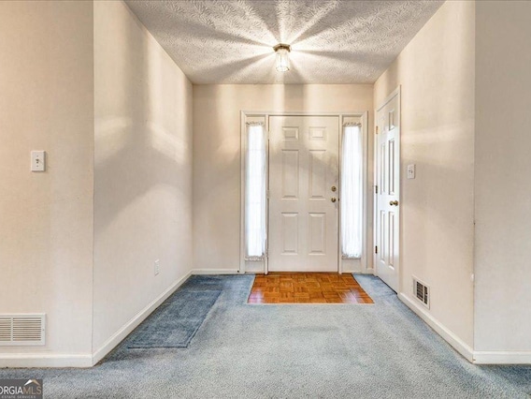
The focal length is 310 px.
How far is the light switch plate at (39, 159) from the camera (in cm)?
174.7
